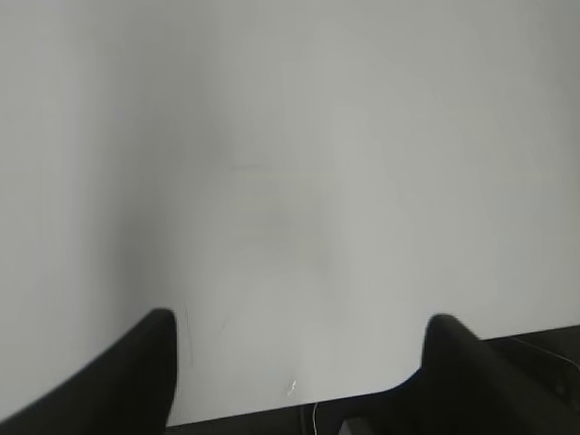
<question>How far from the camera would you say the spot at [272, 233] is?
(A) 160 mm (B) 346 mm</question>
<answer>B</answer>
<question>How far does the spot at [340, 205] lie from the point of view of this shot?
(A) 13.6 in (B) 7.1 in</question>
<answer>A</answer>
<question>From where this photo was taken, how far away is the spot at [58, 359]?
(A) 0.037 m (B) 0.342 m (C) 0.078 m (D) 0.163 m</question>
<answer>B</answer>
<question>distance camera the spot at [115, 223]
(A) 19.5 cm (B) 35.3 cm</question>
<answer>B</answer>
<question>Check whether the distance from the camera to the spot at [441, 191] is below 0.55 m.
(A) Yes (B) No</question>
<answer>A</answer>
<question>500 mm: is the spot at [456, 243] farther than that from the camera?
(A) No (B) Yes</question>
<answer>A</answer>
